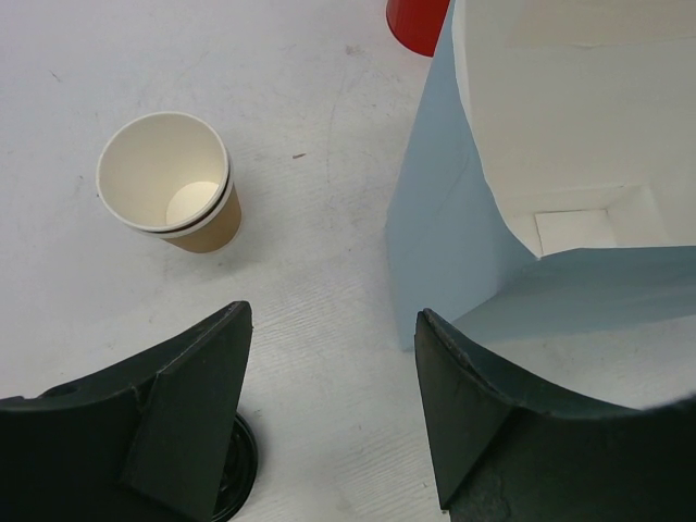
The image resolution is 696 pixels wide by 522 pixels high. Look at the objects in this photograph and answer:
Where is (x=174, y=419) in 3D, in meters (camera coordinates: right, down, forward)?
(-0.035, 0.031, 0.086)

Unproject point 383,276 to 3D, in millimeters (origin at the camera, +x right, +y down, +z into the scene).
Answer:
(33, 10, 375)

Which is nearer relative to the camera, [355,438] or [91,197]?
[355,438]

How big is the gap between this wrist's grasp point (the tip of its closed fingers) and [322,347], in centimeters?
21.6

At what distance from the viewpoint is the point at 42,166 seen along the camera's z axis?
0.39 meters

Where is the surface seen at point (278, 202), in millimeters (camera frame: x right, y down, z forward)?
(-61, -57, 390)

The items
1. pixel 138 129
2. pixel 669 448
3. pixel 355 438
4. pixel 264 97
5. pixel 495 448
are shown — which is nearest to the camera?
pixel 669 448

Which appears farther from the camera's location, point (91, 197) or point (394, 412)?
point (91, 197)

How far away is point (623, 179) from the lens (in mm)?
334

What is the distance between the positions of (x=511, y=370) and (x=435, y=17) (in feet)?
1.28

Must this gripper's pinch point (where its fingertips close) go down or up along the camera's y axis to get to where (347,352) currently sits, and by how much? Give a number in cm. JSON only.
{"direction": "down", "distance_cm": 5.6}

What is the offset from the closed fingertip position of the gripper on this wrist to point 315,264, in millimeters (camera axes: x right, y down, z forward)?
(-21, -18, 227)

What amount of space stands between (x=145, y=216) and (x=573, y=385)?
0.37m

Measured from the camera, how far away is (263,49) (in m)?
0.43

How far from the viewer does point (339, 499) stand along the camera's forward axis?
1.084 feet

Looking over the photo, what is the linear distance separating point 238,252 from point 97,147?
17.4 centimetres

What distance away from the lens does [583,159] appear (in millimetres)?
298

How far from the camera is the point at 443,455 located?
104 millimetres

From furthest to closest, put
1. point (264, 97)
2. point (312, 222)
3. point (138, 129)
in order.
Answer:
point (264, 97) → point (312, 222) → point (138, 129)

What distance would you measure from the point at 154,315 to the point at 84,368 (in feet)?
0.23

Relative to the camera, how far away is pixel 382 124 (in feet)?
1.35

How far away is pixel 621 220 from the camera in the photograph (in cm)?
38.2

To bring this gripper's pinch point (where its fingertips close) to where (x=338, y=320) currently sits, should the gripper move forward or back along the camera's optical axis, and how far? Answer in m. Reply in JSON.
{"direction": "forward", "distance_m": 0.216}

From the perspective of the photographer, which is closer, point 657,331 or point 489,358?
point 489,358

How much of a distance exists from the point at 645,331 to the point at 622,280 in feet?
0.94

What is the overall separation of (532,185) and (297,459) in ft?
0.94

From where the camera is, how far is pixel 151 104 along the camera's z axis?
1.354 feet
